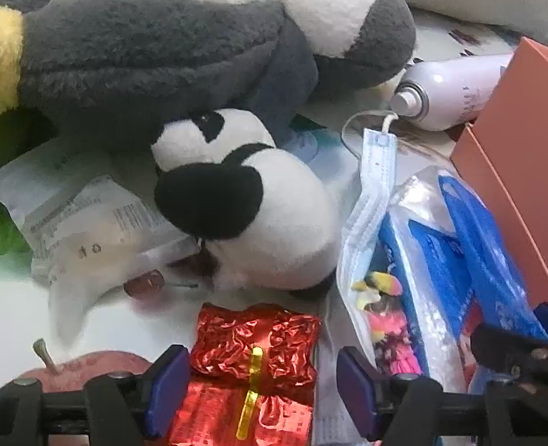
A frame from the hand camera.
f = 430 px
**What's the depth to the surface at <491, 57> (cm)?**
The z-distance from the camera to the surface at <491, 57> is 36.5 centimeters.

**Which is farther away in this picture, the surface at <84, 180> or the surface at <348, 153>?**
When the surface at <84, 180> and the surface at <348, 153> are compared by camera distance, the farther is the surface at <348, 153>.

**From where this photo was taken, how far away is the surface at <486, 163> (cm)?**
The photo places the surface at <486, 163> at a depth of 29.1 centimeters.

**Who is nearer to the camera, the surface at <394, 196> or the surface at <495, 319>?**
Between the surface at <394, 196> and the surface at <495, 319>, the one that comes first in depth is the surface at <495, 319>.

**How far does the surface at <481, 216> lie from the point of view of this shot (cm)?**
The surface at <481, 216> sits 21.2 centimeters from the camera.

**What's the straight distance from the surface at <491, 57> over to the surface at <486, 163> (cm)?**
The distance of the surface at <491, 57> from the surface at <486, 163> is about 15.2 centimeters.

